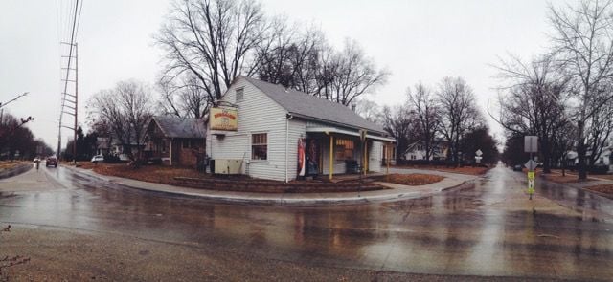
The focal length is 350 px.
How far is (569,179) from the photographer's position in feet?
98.8

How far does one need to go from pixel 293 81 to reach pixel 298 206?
27.0m

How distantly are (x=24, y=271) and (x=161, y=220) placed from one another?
172 inches

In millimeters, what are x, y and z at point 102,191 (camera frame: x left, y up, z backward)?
(9226, -2301, -15836)

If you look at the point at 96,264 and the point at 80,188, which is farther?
the point at 80,188

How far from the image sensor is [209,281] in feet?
15.2

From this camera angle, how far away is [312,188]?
49.6 ft

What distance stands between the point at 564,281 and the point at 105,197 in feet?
47.6

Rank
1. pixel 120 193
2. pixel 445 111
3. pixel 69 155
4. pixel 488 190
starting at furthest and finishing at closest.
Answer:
1. pixel 69 155
2. pixel 445 111
3. pixel 488 190
4. pixel 120 193

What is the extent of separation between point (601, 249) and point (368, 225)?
4602mm

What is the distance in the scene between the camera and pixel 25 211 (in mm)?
9914

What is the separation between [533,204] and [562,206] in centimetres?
88

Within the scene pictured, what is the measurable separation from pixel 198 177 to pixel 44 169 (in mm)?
24966

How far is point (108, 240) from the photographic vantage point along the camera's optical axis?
671 cm

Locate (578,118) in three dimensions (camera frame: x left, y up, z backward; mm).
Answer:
(-18410, 1559, -23688)

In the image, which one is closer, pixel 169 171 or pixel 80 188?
pixel 80 188

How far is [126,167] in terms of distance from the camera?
28812mm

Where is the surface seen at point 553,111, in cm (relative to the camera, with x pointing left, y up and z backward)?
(-2672, 322, -3784)

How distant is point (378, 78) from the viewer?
160ft

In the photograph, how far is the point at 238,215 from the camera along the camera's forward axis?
1007 centimetres

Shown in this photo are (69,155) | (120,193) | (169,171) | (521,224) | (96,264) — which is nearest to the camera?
(96,264)

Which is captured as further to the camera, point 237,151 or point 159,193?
point 237,151

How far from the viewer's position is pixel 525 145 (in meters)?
15.2
